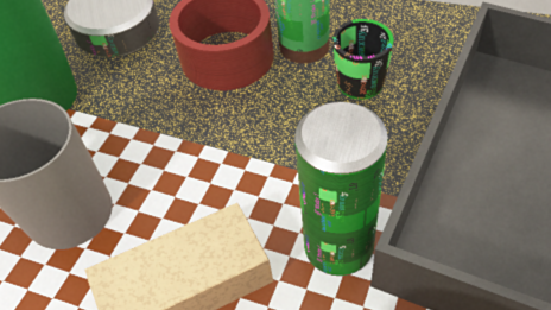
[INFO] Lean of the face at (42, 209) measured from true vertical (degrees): 1
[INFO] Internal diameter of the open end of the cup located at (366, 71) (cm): 4.6
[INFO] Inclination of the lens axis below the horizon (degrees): 51
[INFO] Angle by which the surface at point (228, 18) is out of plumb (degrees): 0
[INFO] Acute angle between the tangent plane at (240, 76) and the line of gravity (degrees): 0
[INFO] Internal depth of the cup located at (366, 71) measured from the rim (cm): 4.9
